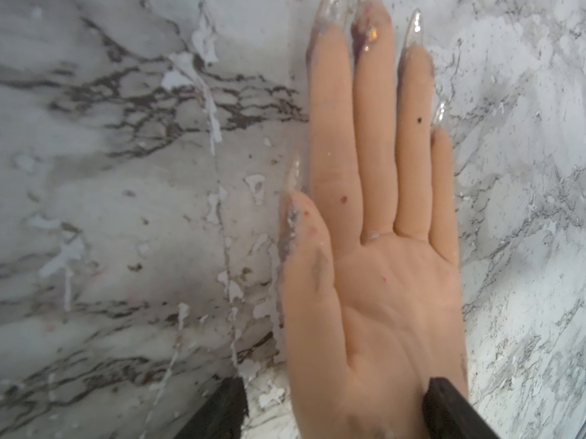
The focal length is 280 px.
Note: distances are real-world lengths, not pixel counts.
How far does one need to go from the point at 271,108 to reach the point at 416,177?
0.186 feet

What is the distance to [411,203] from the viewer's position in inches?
3.80

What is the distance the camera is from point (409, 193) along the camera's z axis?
9.7cm

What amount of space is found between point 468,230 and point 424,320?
106 mm

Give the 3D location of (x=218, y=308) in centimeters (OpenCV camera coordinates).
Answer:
(-2.4, 2.8, 9.5)

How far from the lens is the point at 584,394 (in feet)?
1.16

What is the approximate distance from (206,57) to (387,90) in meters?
0.06

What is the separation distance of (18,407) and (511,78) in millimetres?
272

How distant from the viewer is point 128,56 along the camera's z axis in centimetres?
8.1

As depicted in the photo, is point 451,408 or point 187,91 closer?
point 451,408

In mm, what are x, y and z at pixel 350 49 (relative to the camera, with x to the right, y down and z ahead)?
(20, -54, 95)

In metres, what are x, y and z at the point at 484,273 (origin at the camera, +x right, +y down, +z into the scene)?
(0.135, 0.035, 0.178)

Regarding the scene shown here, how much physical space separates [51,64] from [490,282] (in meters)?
0.24

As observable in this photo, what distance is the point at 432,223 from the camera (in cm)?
10.2

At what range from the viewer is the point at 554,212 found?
233mm

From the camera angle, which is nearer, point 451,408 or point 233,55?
point 451,408

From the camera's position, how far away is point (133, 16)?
0.265 ft

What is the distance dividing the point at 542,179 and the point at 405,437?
0.25 m

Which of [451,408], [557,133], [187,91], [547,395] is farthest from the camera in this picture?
[547,395]

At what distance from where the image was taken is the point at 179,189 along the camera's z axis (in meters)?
0.09

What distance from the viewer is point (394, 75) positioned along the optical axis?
9.8 cm

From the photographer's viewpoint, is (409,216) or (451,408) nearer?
(451,408)

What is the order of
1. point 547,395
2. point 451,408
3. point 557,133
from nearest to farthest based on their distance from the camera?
1. point 451,408
2. point 557,133
3. point 547,395
